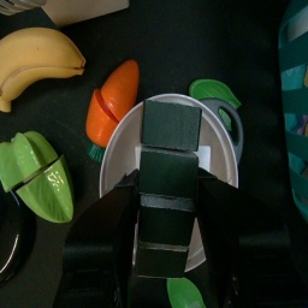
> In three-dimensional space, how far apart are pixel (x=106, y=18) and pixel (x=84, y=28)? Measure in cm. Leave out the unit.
2.9
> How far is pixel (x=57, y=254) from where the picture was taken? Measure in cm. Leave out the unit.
24.0
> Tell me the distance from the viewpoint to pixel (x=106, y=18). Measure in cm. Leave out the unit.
23.9
